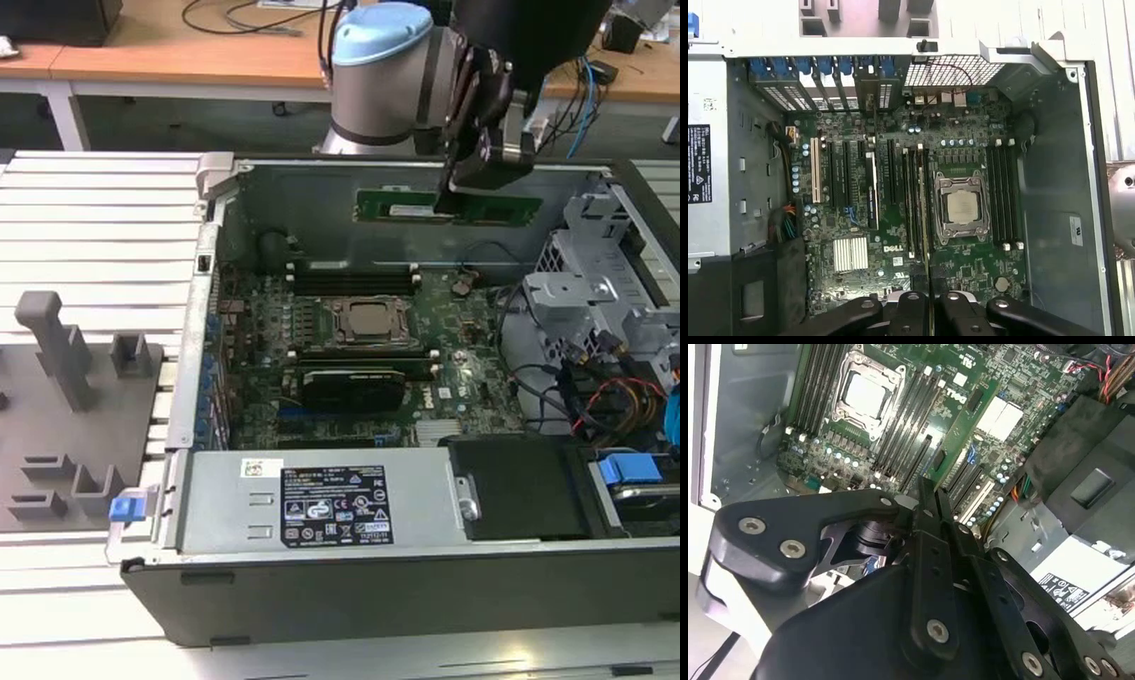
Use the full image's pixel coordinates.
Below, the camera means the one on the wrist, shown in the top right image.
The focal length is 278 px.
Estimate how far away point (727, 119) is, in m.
0.230
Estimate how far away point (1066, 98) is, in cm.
30.3
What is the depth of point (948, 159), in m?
0.395
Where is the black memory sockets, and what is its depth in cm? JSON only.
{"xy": [913, 203], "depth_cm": 38.7}
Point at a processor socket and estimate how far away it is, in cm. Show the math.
Location: (960, 207)
Opposite edges: (960, 178), (963, 236)
Size in pixels = √((963 - 960)² + (236 - 178)²) = 58 px
True size ≈ 8.3 cm
Depth = focal length × true size / size in pixels = 278 × 8.3 / 58 = 39.8 cm
